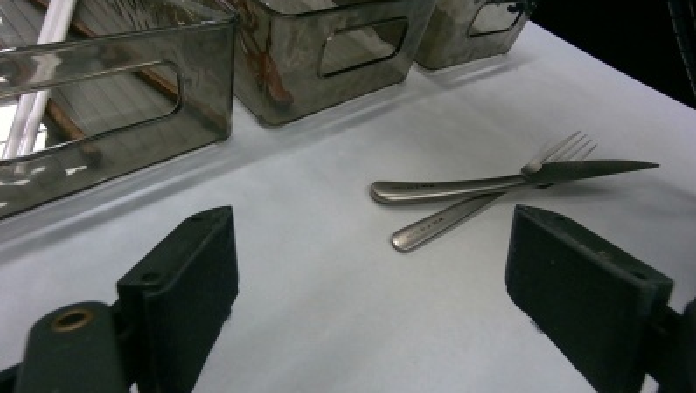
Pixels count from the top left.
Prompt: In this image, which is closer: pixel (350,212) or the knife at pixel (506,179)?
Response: pixel (350,212)

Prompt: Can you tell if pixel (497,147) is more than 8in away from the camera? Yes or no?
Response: yes

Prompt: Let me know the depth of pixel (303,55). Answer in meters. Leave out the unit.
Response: 0.221

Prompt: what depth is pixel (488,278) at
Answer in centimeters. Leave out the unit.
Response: 21.3

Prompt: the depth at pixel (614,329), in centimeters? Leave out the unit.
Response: 6.8

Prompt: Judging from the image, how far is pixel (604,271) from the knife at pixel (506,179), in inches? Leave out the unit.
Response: 7.8

